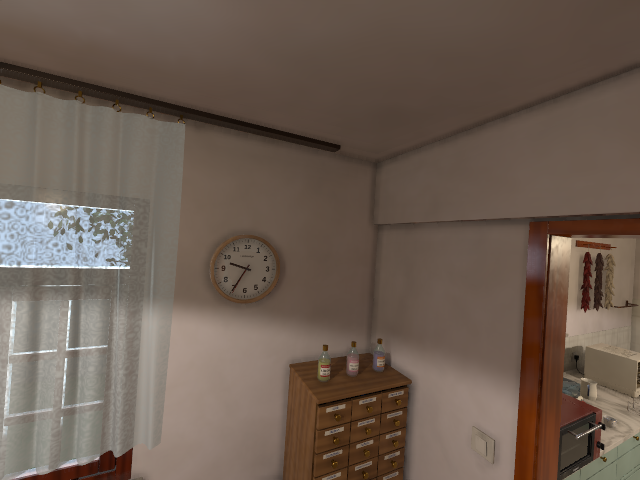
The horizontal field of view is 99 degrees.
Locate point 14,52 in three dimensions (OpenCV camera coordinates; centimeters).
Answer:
(-83.3, -51.2, 75.0)

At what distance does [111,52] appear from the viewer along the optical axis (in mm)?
722

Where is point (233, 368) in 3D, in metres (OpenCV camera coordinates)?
(-0.384, 0.570, 1.219)

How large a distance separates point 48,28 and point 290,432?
1.60 metres

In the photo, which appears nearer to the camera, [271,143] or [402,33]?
[402,33]

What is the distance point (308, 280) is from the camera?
1368 mm

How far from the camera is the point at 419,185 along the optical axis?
48.62 inches

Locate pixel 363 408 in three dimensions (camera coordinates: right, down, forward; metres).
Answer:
(0.180, 0.697, 1.137)

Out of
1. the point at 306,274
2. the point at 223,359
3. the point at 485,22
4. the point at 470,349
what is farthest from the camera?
the point at 306,274

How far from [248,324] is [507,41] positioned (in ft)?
4.17

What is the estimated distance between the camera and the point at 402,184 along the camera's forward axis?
1334mm

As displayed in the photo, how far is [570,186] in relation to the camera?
2.444 feet

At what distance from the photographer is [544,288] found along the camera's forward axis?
0.81 meters

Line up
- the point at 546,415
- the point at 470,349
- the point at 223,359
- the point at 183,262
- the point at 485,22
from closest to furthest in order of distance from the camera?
the point at 485,22, the point at 546,415, the point at 470,349, the point at 183,262, the point at 223,359

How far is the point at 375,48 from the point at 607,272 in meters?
3.53

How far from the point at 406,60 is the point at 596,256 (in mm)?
3213

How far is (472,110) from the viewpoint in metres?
0.90

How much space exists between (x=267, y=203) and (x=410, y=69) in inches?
30.81

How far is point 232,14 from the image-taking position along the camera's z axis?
57.2 cm

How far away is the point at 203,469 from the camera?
117.4 cm

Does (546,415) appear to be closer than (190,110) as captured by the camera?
Yes

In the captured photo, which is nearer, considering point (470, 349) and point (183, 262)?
point (470, 349)

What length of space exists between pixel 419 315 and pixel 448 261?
0.29 metres
